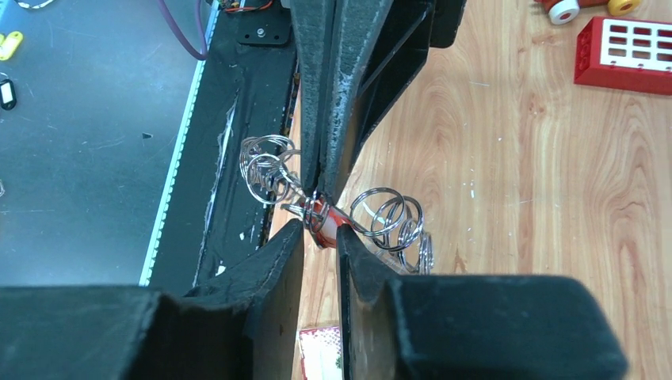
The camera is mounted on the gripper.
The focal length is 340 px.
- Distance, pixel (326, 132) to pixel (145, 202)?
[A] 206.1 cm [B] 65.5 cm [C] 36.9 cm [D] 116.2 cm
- [C] 36.9 cm
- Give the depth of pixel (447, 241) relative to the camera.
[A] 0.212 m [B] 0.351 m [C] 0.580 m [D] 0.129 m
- [B] 0.351 m
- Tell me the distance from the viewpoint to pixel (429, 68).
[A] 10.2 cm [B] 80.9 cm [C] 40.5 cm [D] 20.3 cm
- [C] 40.5 cm
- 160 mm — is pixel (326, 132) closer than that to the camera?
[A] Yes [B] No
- [A] Yes
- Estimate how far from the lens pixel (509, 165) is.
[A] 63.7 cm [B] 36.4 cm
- [B] 36.4 cm
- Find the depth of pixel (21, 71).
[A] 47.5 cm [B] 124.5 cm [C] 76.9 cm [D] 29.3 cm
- [A] 47.5 cm
